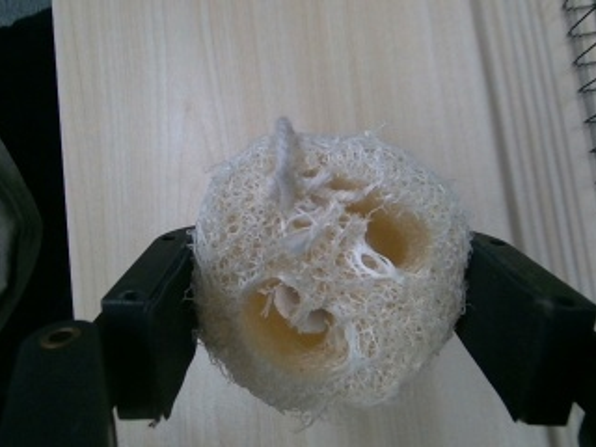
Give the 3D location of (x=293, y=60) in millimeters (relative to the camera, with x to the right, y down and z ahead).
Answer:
(-2, -79, 195)

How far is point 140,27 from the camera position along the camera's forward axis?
0.671 ft

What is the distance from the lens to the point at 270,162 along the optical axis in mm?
71

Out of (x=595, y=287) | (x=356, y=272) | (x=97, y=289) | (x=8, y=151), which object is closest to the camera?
(x=356, y=272)

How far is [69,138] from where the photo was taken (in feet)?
0.667

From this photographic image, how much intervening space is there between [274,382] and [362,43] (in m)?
0.169

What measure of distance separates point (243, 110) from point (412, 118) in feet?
0.262

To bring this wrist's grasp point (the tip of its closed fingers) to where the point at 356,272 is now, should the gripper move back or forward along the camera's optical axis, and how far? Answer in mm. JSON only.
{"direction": "back", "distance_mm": 41}

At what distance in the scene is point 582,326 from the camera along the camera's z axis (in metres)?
0.064

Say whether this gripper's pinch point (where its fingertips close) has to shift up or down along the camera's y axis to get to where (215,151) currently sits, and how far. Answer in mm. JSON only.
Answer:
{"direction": "up", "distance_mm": 41}

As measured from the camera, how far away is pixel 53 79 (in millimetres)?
306

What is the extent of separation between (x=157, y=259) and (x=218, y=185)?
20 millimetres

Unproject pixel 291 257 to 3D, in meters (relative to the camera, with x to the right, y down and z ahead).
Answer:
(-0.001, 0.006, 0.072)

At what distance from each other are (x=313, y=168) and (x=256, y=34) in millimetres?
153

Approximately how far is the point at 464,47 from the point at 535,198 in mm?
76

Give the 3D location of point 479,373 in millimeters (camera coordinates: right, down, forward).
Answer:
(78, 65, 176)

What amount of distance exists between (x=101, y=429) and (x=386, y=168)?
56 mm

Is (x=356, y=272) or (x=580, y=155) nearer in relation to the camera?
(x=356, y=272)

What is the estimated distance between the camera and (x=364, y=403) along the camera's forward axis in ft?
0.239

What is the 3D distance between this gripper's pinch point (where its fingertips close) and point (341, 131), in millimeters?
93

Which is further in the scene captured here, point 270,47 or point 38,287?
point 38,287

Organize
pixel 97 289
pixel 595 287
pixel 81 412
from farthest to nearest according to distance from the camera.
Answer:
1. pixel 97 289
2. pixel 595 287
3. pixel 81 412

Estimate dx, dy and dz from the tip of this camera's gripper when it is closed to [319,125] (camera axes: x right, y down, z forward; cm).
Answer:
(0.5, -5.3, 7.9)

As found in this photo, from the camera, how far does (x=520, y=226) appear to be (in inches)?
7.04

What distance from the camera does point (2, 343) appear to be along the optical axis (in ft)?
0.979

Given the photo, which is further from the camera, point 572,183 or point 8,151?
point 8,151

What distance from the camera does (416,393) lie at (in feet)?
0.584
